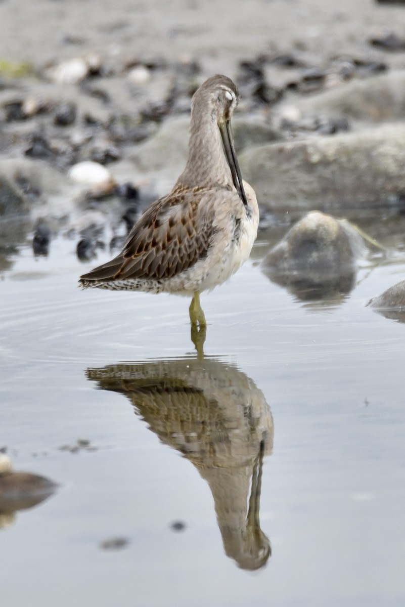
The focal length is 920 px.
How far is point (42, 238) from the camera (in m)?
9.344
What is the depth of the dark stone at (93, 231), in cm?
975.0
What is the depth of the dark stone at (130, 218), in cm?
1011.7
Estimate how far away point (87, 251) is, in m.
8.828
